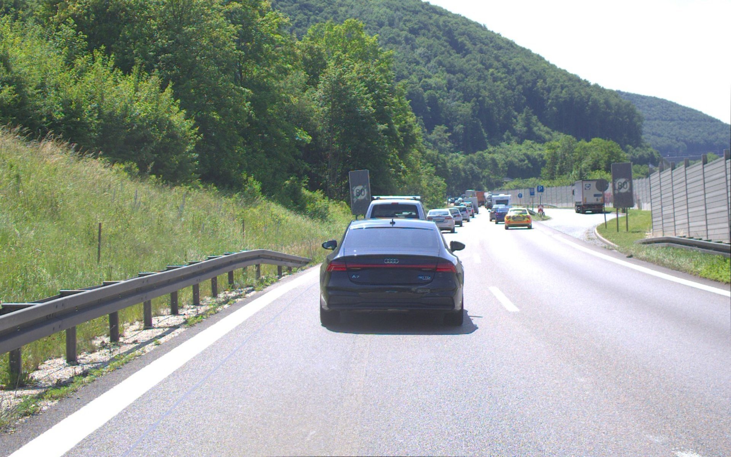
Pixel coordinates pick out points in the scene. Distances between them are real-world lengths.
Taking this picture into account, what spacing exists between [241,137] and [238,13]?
11088 millimetres

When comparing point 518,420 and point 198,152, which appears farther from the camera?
point 198,152

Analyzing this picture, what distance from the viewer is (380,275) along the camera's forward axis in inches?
621

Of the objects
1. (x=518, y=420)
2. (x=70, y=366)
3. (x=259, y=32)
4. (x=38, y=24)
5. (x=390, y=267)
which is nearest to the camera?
(x=518, y=420)

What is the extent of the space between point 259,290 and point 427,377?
13.1 metres

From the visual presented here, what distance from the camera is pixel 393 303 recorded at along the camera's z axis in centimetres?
1594

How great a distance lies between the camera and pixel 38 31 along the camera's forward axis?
187ft

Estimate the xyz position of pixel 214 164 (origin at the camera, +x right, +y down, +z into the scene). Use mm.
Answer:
(-7247, -2871, 63584)

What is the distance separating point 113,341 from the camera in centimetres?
1624

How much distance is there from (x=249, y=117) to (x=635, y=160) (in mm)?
19549

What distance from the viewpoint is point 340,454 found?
814 centimetres

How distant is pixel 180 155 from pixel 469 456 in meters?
49.1

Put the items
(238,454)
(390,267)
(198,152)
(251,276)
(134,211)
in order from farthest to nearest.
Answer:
(198,152) → (134,211) → (251,276) → (390,267) → (238,454)

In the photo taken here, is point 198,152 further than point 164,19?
No

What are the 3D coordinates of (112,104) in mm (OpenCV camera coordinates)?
(-10435, -4922, 54429)

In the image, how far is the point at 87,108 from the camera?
52.9 m

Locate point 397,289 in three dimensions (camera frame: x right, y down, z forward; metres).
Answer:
(0.42, 0.80, 15.97)

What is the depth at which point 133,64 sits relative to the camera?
6404cm

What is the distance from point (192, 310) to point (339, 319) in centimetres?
428

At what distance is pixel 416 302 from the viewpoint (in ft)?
52.2

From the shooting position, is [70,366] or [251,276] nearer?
[70,366]

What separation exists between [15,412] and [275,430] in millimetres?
1965

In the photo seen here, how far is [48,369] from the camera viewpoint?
13053mm
